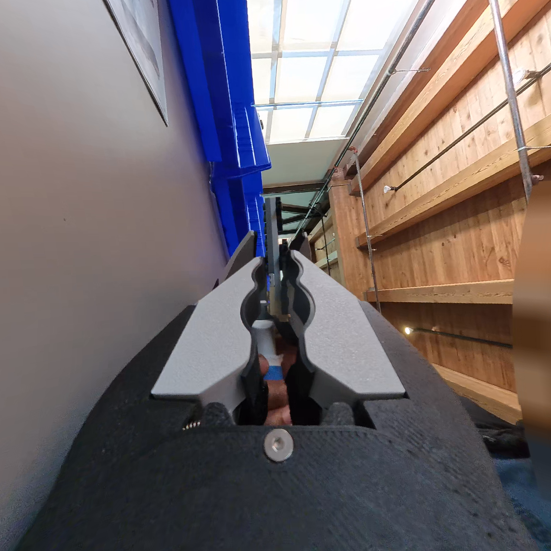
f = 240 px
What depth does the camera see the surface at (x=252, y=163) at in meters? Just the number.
0.40

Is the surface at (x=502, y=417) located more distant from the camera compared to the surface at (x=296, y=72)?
nope

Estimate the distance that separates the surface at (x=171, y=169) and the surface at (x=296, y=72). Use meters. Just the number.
3.92

